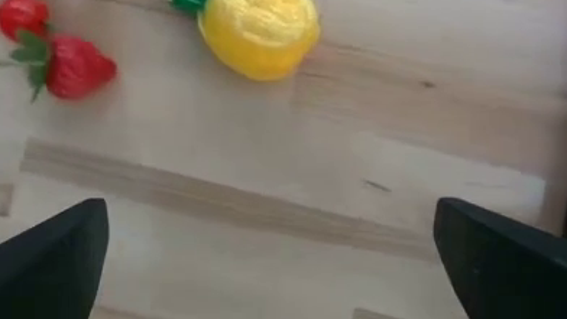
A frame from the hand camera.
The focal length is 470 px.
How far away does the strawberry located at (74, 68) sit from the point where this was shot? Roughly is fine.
8 in
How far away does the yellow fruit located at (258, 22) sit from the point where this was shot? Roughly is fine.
8 in
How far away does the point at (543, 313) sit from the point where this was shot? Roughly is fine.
3 in
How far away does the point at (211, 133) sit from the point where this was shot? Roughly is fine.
10 in
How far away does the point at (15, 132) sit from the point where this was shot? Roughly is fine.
9 in
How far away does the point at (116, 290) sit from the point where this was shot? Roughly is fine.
9 in
